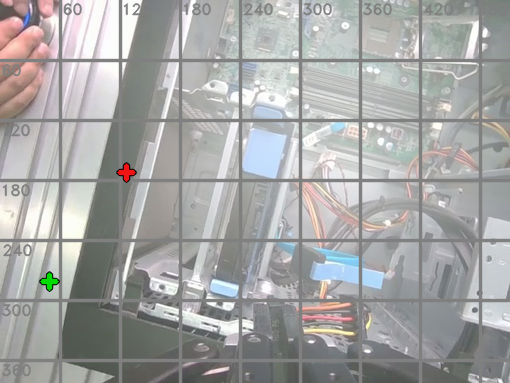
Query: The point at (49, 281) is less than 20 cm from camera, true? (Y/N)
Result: N
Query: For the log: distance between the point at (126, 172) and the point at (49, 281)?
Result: The distance separating the point at (126, 172) and the point at (49, 281) is roughly 27.0 cm.
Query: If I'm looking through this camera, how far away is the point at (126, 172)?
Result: The depth at the point at (126, 172) is 17.4 cm.
